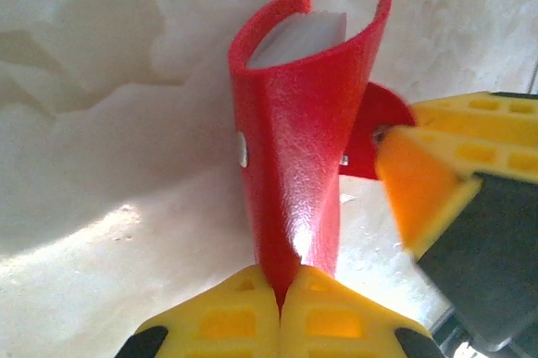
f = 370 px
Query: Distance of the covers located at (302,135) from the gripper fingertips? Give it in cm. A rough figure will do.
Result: Something like 4cm.
